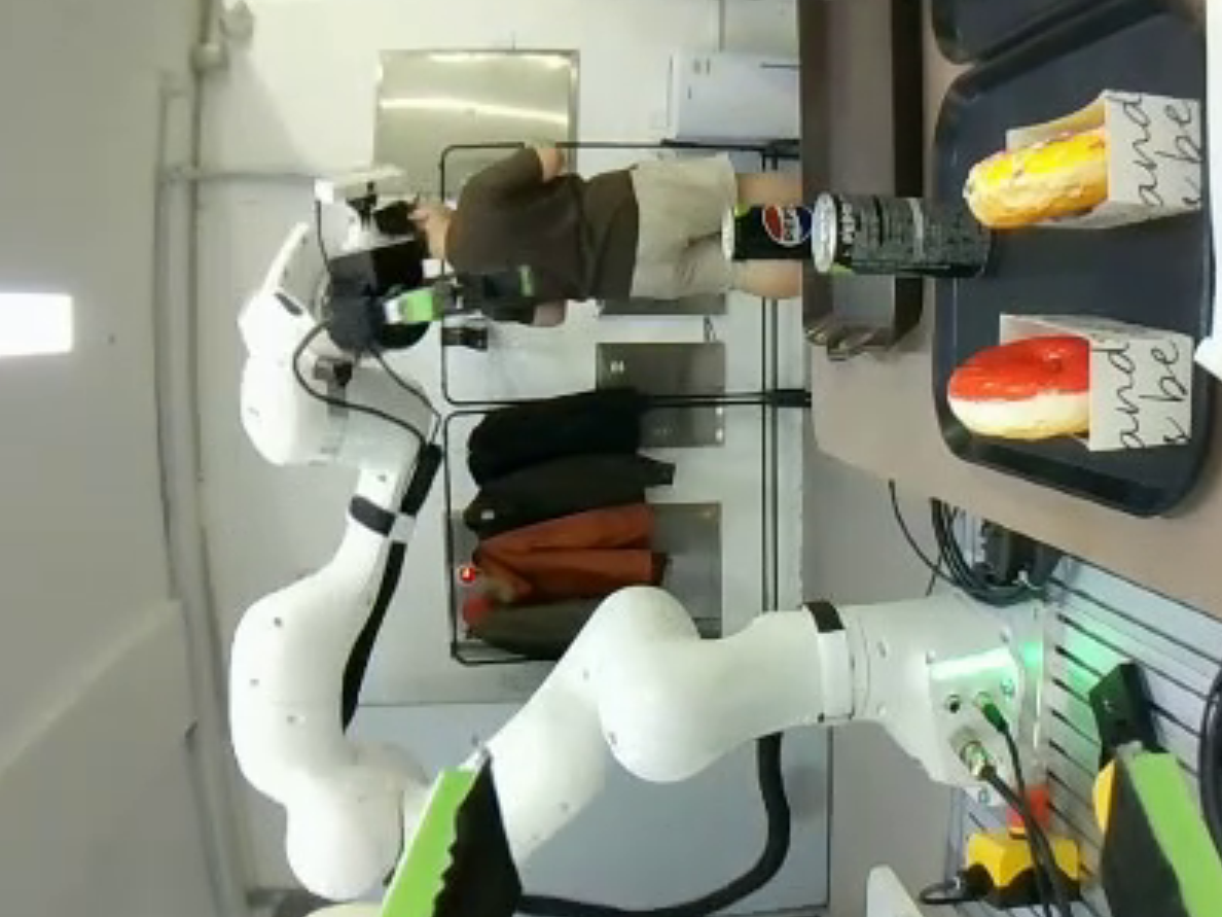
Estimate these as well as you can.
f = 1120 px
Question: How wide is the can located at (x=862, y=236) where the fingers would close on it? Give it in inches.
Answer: About 1.9 inches.

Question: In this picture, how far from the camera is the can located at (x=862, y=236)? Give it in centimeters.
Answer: About 69.5 centimeters.

